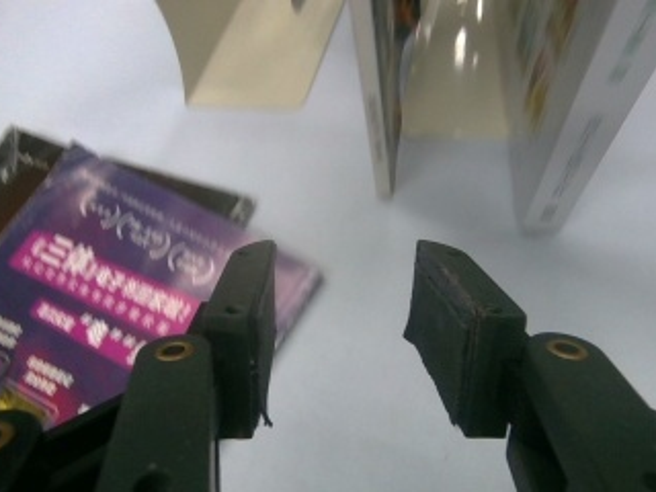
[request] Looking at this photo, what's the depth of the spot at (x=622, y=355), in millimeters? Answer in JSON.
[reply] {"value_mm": 174}
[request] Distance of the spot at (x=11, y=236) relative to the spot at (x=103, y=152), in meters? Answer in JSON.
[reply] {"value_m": 0.08}
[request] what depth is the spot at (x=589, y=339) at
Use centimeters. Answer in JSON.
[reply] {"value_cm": 18}
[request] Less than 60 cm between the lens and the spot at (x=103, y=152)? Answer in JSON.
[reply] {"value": true}
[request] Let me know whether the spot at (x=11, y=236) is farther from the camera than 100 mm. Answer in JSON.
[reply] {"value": true}
